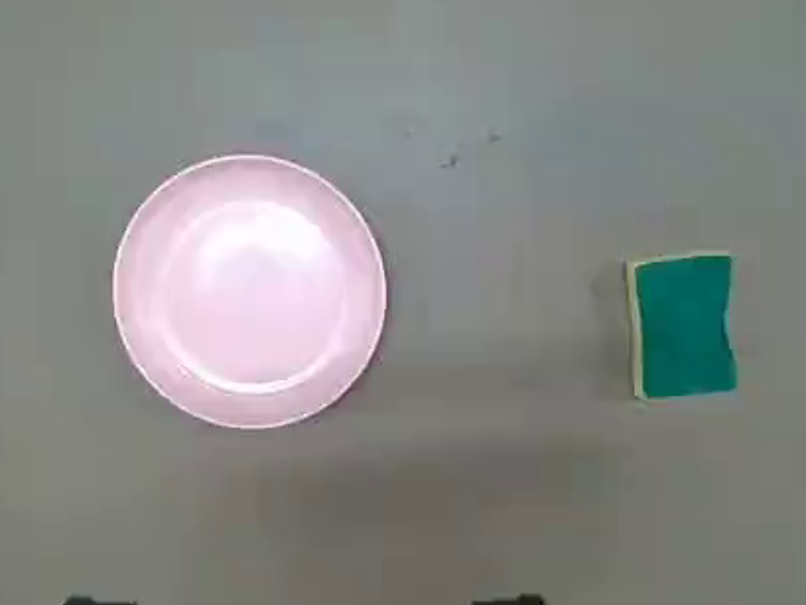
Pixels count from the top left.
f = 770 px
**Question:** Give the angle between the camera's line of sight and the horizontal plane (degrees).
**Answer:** 85

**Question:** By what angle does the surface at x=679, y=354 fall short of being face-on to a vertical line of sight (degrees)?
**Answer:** 3

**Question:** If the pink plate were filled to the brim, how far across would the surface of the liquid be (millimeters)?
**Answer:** 185

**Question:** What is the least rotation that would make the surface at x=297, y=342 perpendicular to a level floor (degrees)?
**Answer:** 89

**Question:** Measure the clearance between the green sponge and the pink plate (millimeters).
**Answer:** 175

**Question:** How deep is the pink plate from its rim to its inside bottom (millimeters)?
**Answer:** 18

